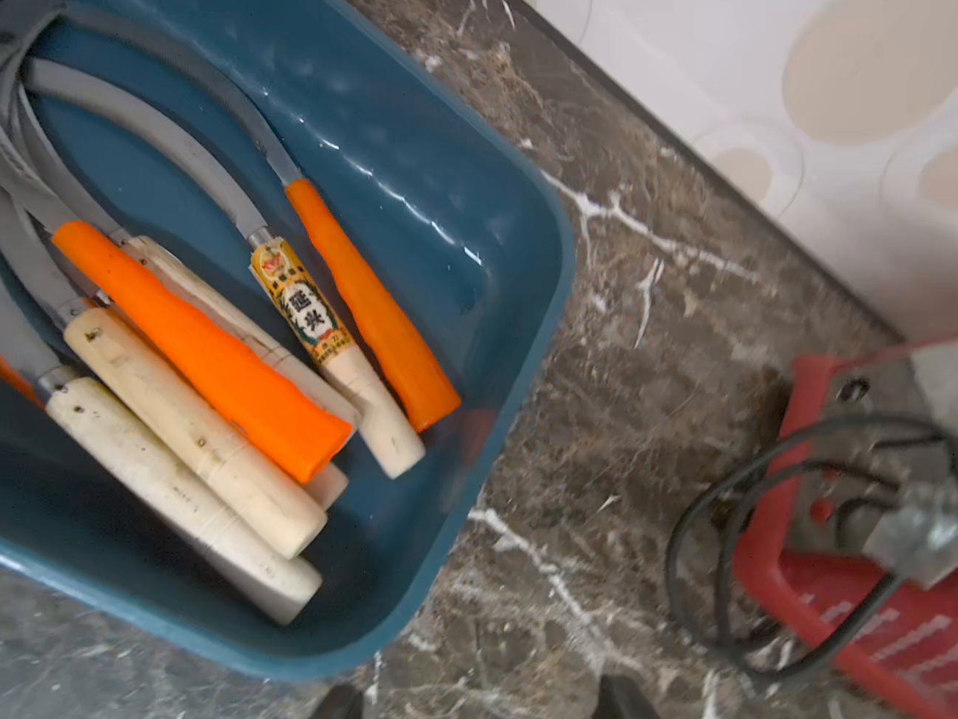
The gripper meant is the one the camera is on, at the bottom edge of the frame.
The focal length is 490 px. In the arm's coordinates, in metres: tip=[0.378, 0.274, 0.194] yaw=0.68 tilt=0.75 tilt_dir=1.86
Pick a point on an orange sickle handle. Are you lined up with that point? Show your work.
Orange sickle handle: at (412, 370)
Where the gripper would land if it went straight down: (393, 623)
Gap right in the image ≈ 0.013 m
Gap up in the image ≈ 0.112 m
Image right, in the arm's axes = (cos(yaw), sin(yaw)) = (cos(0.68), sin(0.68)) = (0.778, 0.629)
Image up, in the arm's axes = (-sin(yaw), cos(yaw)) = (-0.629, 0.778)
Move = gap right × image right + gap up × image up = 0.013 × (0.778, 0.629) + 0.112 × (-0.629, 0.778) = (-0.060, 0.095) m
Goal = tip + move = (0.378, 0.274) + (-0.060, 0.095) = (0.318, 0.369) m
Length of the move = √((-0.060)² + 0.095²) = 0.112 m
Lined up (within 0.02 m)? 0.112 ≥ 0.02, so no
